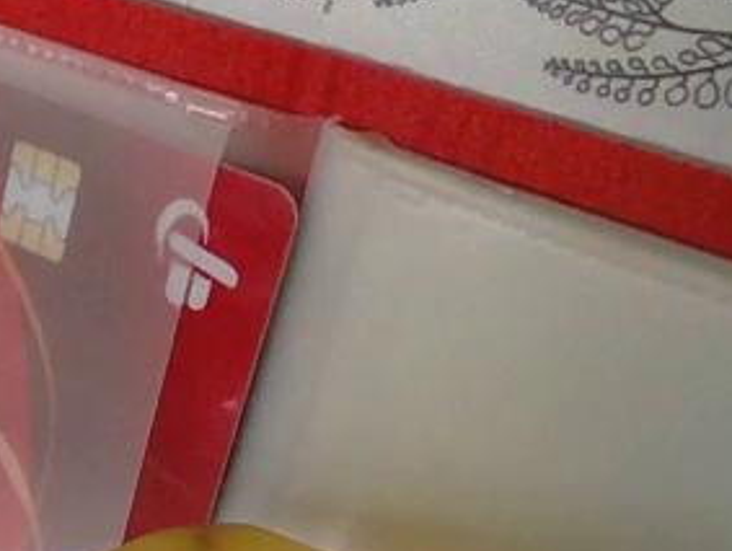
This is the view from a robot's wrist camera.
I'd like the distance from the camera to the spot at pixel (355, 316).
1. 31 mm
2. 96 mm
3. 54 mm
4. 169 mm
2.
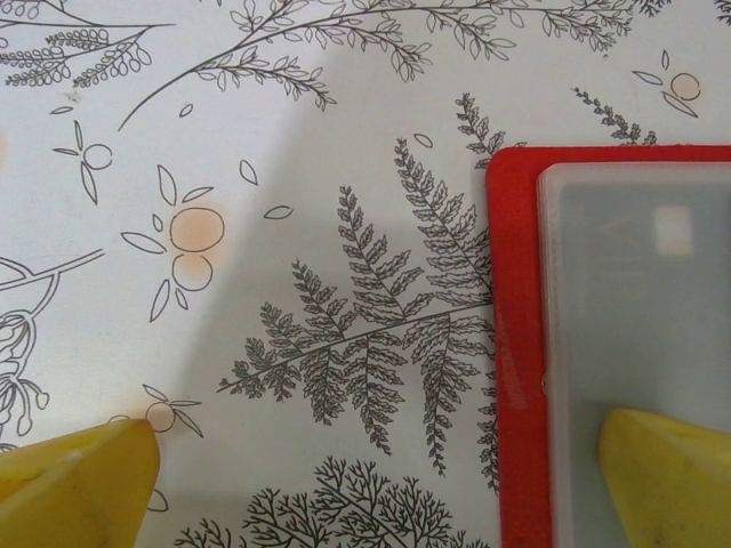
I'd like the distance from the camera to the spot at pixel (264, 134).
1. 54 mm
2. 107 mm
2.
